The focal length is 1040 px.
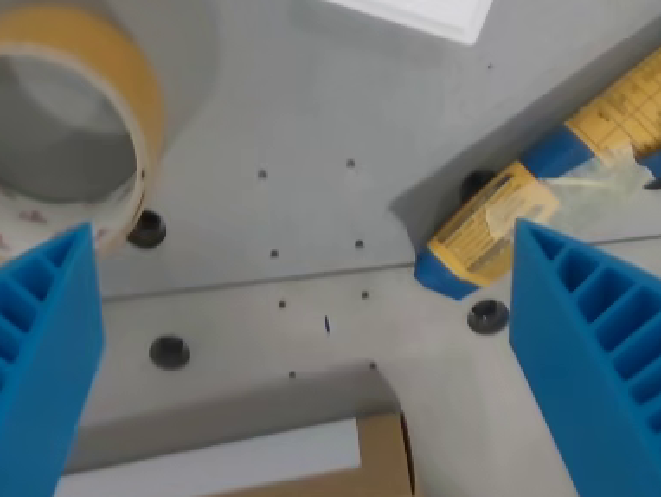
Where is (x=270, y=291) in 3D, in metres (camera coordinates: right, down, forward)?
(-0.026, 0.019, 0.449)

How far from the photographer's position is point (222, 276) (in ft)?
1.46

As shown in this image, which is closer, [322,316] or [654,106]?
[654,106]

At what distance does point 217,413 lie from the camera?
0.48 metres

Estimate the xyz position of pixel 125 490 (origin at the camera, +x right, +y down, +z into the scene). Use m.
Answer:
(-0.091, 0.108, 0.465)

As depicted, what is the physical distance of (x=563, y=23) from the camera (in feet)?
1.32

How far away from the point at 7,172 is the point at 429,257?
173 millimetres

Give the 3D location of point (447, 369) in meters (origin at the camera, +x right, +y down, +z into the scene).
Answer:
(0.052, 0.054, 0.470)

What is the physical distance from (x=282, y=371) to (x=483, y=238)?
117 mm

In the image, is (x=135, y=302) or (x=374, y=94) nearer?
(x=374, y=94)

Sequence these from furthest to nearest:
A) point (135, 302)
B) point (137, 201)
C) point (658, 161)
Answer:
1. point (135, 302)
2. point (658, 161)
3. point (137, 201)

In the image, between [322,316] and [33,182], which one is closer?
[33,182]

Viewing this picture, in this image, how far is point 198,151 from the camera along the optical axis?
0.42m

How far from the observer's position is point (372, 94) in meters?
0.41

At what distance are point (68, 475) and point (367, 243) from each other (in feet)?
0.59

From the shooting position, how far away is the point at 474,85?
16.18 inches

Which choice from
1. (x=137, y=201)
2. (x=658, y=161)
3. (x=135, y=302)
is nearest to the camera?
(x=137, y=201)

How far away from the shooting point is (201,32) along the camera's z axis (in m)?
0.40

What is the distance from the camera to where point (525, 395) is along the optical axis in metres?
0.48

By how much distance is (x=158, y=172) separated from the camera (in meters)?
0.42

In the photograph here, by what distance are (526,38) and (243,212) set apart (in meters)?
0.13

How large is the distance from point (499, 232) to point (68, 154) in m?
0.17

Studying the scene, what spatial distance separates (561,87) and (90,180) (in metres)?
0.19
